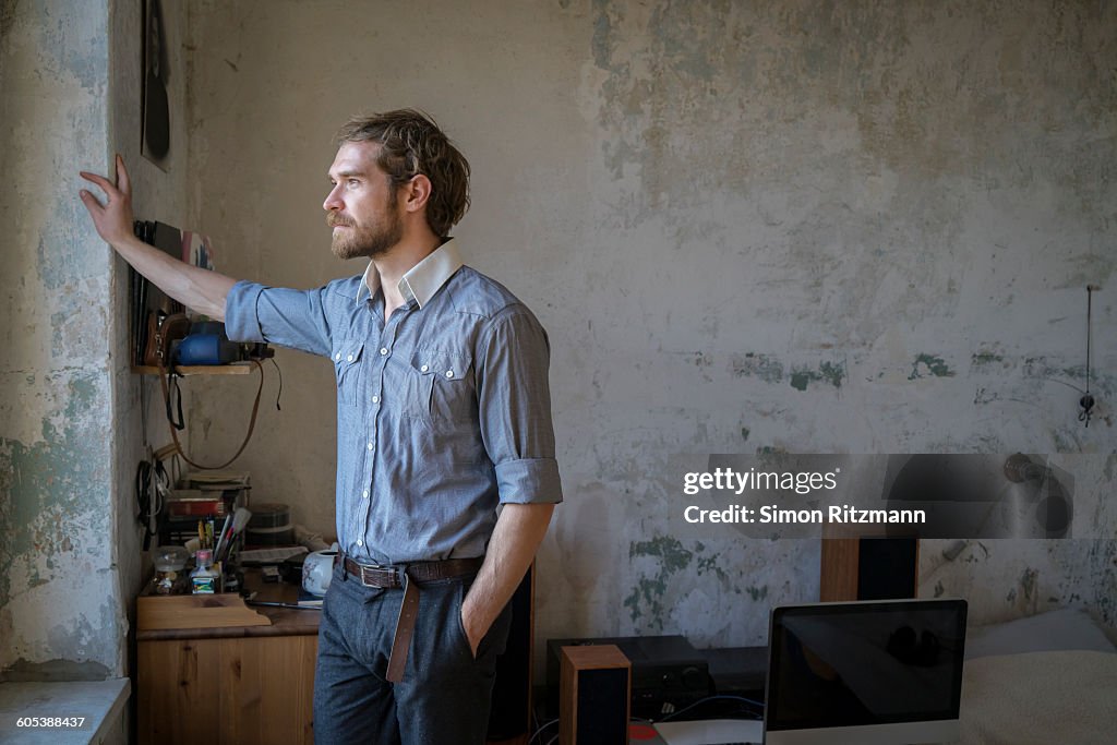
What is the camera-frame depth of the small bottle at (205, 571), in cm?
245.9
